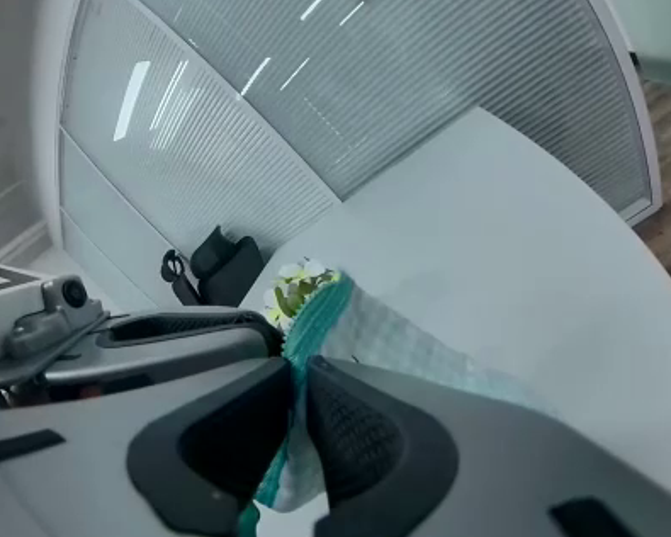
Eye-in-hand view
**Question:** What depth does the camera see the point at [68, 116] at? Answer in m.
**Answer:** 0.94

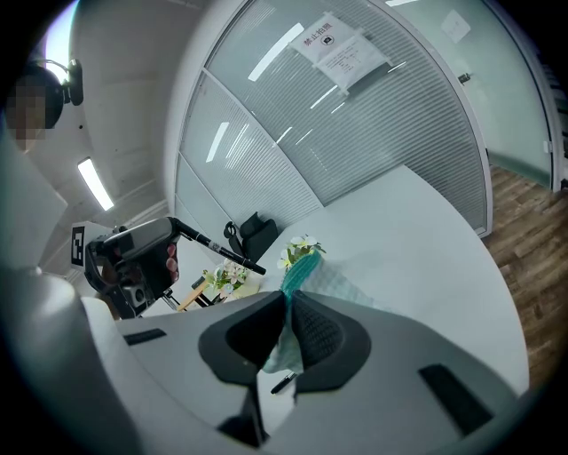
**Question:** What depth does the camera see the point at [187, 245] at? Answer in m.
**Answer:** 2.92

